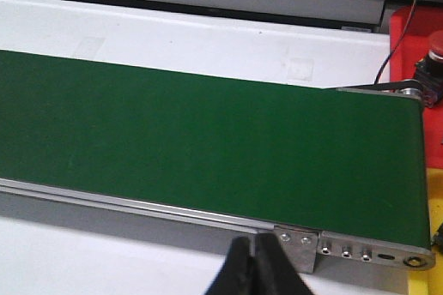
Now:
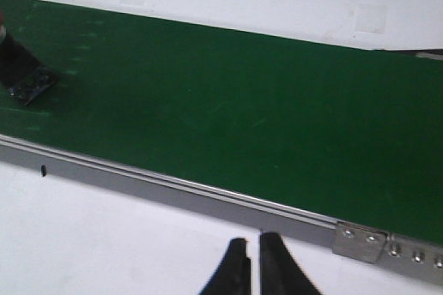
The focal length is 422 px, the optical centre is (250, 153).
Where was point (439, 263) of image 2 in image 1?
[365, 255]
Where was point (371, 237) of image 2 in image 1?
[305, 238]
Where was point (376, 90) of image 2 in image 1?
[303, 115]
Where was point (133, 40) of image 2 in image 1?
[83, 81]
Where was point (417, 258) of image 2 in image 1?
[346, 252]
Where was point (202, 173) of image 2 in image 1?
[146, 190]
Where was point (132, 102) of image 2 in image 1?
[80, 132]
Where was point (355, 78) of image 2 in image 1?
[285, 106]
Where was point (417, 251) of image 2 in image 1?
[345, 246]
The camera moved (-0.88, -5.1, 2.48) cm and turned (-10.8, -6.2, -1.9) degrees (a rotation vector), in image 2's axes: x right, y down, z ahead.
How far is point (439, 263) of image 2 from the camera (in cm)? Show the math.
Same point in image 1: (365, 255)
Lens distortion: small
With the camera's turn undone = (365, 255) rotated by (10.8, 6.2, 1.9) degrees = (410, 180)
Parallax in y = 180 - 263 = -83 px
Pixels from centre = 180 - 153 = 27 px
Depth = (focal length × move down - pixels from centre × move ahead) / parallax = (422 × (-5.1) - 27 × 2.48) / (-83) = (-2152.2 - 66.96) / (-83) = -2219.16 / (-83) = 26.7 cm
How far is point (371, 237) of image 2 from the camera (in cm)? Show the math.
Same point in image 1: (305, 238)
Lens distortion: small
With the camera's turn undone = (305, 238) rotated by (10.8, 6.2, 1.9) degrees = (349, 161)
Parallax in y = 161 - 237 = -76 px
Pixels from centre = 161 - 153 = 8 px
Depth = (focal length × move down - pixels from centre × move ahead) / parallax = (422 × (-5.1) - 8 × 2.48) / (-76) = (-2152.2 - 19.84) / (-76) = -2172.04 / (-76) = 28.6 cm
